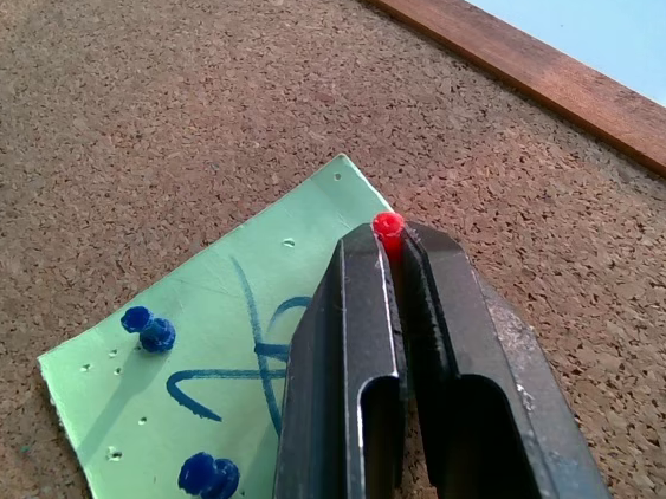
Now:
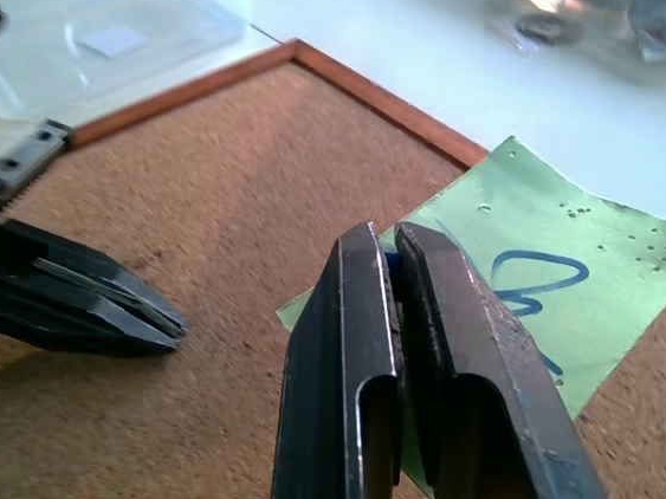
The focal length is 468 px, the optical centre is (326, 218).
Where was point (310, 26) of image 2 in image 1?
out of view
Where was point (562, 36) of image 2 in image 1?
out of view
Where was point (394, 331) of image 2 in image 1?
on the gripper
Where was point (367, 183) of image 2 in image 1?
[180, 17]
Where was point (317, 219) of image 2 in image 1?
[95, 76]
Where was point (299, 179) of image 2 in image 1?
[84, 20]
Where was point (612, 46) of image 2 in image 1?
out of view
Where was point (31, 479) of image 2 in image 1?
out of view
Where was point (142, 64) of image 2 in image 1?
out of view
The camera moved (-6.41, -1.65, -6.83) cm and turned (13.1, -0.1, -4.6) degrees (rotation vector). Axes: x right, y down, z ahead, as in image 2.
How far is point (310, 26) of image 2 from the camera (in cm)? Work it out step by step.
Same point in image 1: out of view, so can't triangulate
Depth by eye: about 35.1 cm
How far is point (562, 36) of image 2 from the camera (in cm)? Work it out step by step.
Same point in image 1: out of view, so can't triangulate
Depth by eye: about 32.2 cm
